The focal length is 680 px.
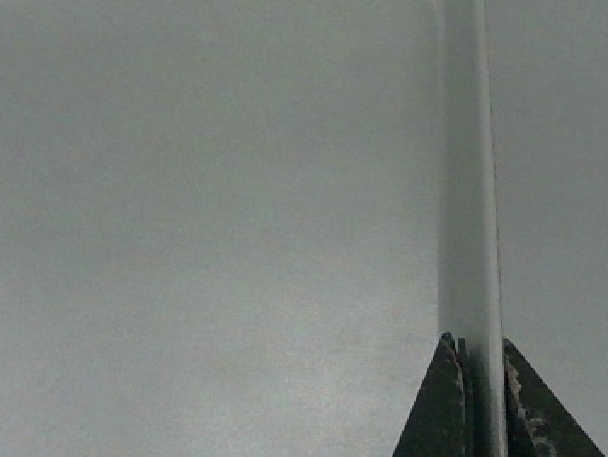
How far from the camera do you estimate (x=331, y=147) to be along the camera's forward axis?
12.6 cm

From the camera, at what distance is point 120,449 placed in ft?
0.360

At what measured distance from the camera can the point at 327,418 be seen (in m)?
0.102

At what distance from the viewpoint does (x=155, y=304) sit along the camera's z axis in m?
0.118

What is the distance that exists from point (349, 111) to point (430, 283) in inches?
1.54

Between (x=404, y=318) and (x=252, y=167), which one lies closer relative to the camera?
(x=404, y=318)

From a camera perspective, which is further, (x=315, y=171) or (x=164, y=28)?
(x=164, y=28)

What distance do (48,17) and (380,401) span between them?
0.116m

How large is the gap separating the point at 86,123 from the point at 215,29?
0.033 metres

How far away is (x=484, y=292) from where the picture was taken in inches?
3.80

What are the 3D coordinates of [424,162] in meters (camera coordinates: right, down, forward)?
(0.022, -0.012, 0.119)

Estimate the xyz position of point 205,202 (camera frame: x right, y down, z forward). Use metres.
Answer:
(-0.017, -0.005, 0.127)

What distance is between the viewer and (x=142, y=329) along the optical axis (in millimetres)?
116

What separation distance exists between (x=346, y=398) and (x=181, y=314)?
3.1cm

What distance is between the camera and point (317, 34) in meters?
0.140

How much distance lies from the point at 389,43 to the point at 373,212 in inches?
1.53

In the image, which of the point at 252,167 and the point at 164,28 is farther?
the point at 164,28

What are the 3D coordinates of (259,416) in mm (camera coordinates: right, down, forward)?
(-6, 28, 105)

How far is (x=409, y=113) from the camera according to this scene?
4.91 inches

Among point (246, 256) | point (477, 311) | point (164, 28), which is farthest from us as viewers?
point (164, 28)

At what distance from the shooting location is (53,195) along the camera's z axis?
0.134 metres

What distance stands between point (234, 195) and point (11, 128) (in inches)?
2.04

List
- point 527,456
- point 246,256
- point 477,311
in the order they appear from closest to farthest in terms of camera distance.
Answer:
point 527,456, point 477,311, point 246,256
